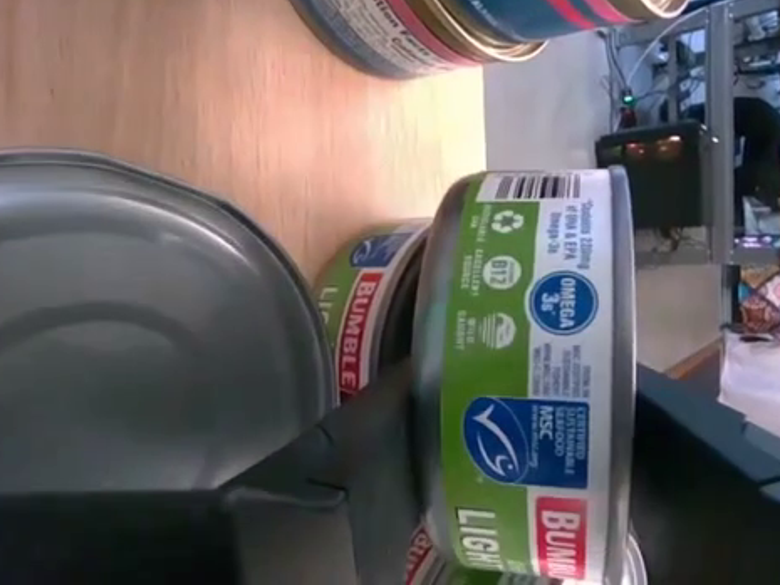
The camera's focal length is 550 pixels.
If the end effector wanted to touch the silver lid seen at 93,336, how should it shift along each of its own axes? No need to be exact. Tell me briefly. Head 82 millimeters left, 11 millimeters up and 4 millimeters back.
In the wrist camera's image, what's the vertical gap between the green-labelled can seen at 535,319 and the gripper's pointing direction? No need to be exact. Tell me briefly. Shift 22 millimeters up to line up.
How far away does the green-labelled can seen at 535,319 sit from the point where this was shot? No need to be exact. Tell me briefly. The green-labelled can seen at 535,319 sits about 82 millimeters away.
